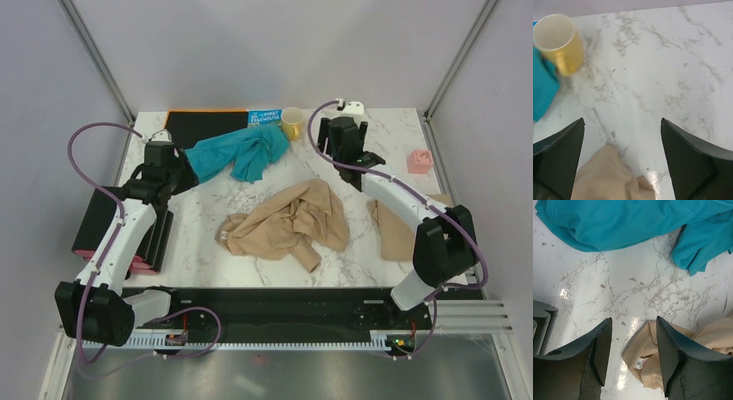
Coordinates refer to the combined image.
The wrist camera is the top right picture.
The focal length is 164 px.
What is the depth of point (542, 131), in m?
0.343
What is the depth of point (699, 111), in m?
0.348
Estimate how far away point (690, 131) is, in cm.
33.6
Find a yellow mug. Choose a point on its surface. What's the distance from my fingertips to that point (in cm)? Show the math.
Where the fingertips would meet: pixel (621, 123), depth ≈ 14.9 cm
Yellow mug: pixel (560, 41), depth ≈ 33.6 cm
Forward = object depth − fingertip depth = 33.6 − 14.9 = 18.7 cm
Right of the fingertips ≈ -13.0 cm
Down from the fingertips ≈ -14.2 cm
Total distance = √(forward² + right² + down²) = √(18.7² + (-13.0)² + (-14.2)²) = 26.8 cm
